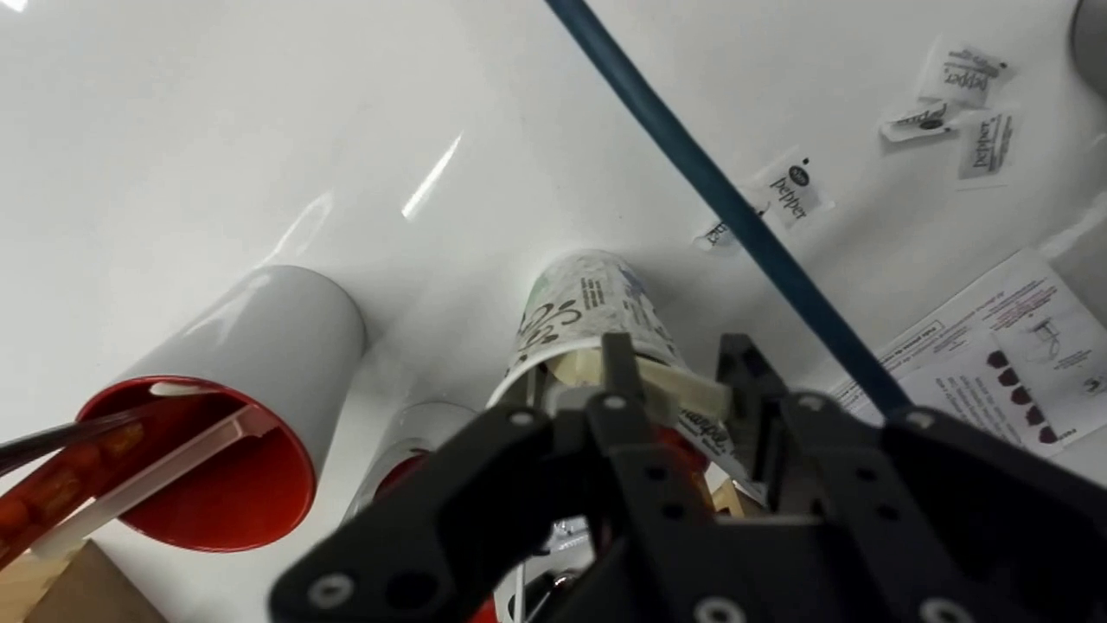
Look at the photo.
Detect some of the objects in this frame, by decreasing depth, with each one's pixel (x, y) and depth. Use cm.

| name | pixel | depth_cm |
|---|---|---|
| brown cardboard box | [726, 498] | 39.3 |
| printed instruction paper | [979, 385] | 35.9 |
| printed instruction paper | [1020, 310] | 33.8 |
| clear plastic utensil | [248, 420] | 29.2 |
| white and red cup | [287, 343] | 26.8 |
| white paper cup | [582, 297] | 26.3 |

